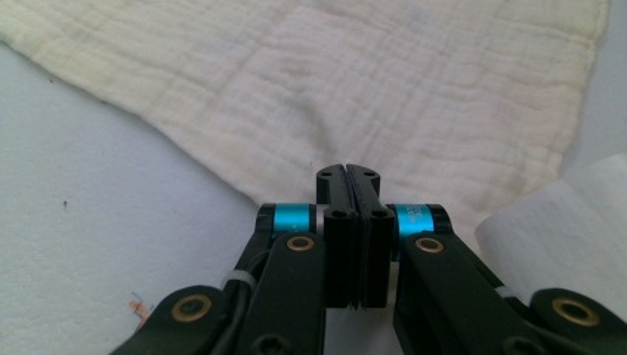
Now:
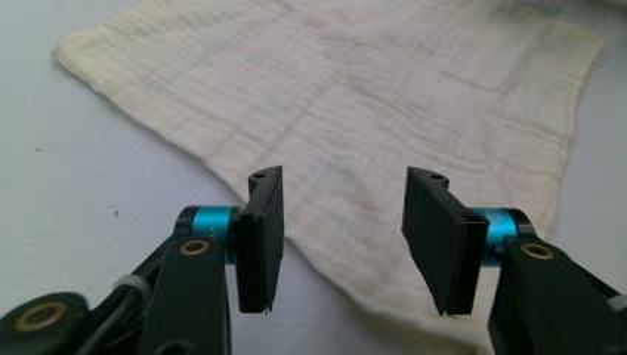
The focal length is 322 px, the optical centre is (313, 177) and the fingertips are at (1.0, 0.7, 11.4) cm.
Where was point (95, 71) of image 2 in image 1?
[10, 27]
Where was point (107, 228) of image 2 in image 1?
[55, 222]
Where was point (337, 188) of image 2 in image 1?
[300, 129]
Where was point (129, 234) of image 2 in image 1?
[80, 226]
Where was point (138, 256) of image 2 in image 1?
[95, 252]
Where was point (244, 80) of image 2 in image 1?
[187, 14]
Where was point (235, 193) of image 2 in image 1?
[181, 148]
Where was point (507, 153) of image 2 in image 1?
[514, 64]
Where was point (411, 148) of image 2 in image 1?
[389, 71]
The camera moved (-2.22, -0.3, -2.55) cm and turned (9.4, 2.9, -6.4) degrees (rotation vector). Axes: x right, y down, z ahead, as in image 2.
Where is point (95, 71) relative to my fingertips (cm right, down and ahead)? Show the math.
Match in image 1: (10, 27)
Lens distortion: small
Corrected for the turn = (10, 27) rotated by (-9.4, -2.9, 6.4) degrees = (16, 50)
Parallax in x = 16 - 95 = -79 px
Pixels from centre = 16 - 313 = -297 px
Depth = (focal length * move right - pixels from centre * move ahead) / parallax = (322 * (-2.22) - (-297) * (-2.55)) / (-79) = (-714.84 - 757.35) / (-79) = -1472.19 / (-79) = 18.6 cm
Right of the camera ≈ -12.8 cm
Down from the camera ≈ -6.2 cm
From the fingertips = (right, down, depth) - fingertips = (-12.8, -6.2, 18.6) - (1.0, 0.7, 11.4) = (-13.8, -6.9, 7.2) cm
Between the fingers? no
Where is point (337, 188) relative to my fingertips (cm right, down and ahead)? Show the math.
Match in image 1: (300, 129)
Lens distortion: small
Corrected for the turn = (300, 129) rotated by (-9.4, -2.9, 6.4) degrees = (286, 180)
Parallax in x = 286 - 337 = -51 px
Pixels from centre = 286 - 313 = -27 px
Depth = (focal length * move right - pixels from centre * move ahead) / parallax = (322 * (-2.22) - (-27) * (-2.55)) / (-51) = (-714.84 - 68.85) / (-51) = -783.69 / (-51) = 15.4 cm
Right of the camera = (x - centre x) * depth / focal length = (337 - 313) * 15.4 / 322 = 1.1 cm
Down from the camera = (y - centre y) * depth / focal length = (188 - 177) * 15.4 / 322 = 0.5 cm
From the fingertips = (right, down, depth) - fingertips = (1.1, 0.5, 15.4) - (1.0, 0.7, 11.4) = (0.1, -0.2, 4.0) cm
Between the fingers? no
